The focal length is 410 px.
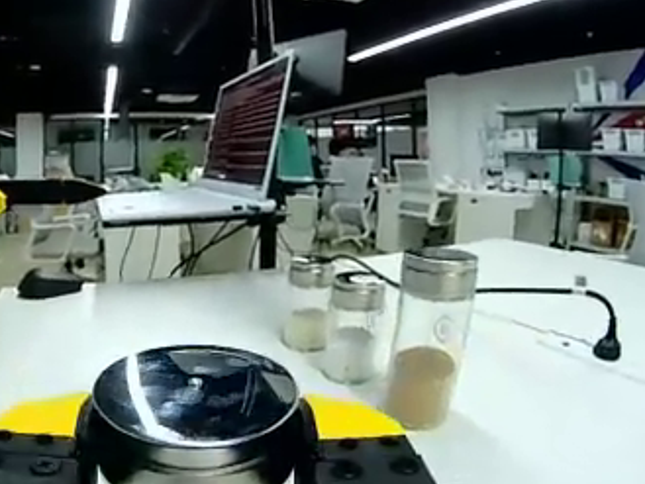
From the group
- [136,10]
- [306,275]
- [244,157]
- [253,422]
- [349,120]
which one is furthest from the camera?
[349,120]

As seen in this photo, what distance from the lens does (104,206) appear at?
61.6 centimetres

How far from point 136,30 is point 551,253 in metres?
4.75

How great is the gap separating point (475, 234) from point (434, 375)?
3.48 m

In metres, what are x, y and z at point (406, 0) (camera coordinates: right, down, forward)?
(1.030, -2.392, 3.709)

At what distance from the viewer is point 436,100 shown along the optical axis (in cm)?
544.6

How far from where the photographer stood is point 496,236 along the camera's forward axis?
345.6cm

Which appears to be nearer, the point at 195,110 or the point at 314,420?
the point at 314,420

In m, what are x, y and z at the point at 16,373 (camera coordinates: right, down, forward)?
(-0.260, 0.126, 0.280)

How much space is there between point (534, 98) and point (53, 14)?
5.72 metres

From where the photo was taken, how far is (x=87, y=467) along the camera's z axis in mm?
73

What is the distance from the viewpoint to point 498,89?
4.92 meters

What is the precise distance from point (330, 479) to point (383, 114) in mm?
5783

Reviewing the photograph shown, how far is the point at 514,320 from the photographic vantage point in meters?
0.51

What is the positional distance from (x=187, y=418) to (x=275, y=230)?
2.522ft

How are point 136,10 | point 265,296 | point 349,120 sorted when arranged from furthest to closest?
point 349,120
point 136,10
point 265,296

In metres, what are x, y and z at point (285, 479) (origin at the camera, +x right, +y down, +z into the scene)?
(-0.005, 0.059, 0.091)

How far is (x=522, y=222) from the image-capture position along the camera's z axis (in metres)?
3.59

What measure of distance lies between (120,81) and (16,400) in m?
5.25

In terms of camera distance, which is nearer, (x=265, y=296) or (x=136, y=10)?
(x=265, y=296)

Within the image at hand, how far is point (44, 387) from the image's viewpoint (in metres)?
0.27

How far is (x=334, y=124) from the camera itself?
17.854 feet

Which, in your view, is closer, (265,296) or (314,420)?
(314,420)
